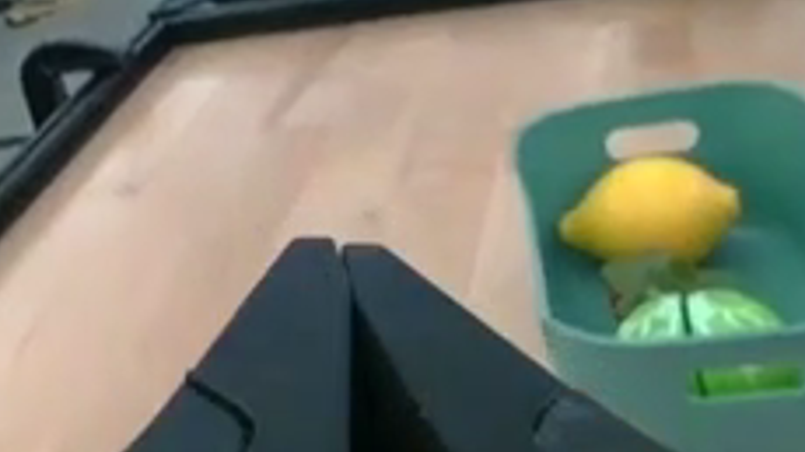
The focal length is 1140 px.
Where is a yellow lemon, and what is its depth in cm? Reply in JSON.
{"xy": [652, 211], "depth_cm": 39.7}
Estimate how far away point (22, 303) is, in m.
0.521
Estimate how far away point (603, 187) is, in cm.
41.6
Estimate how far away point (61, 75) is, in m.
0.753
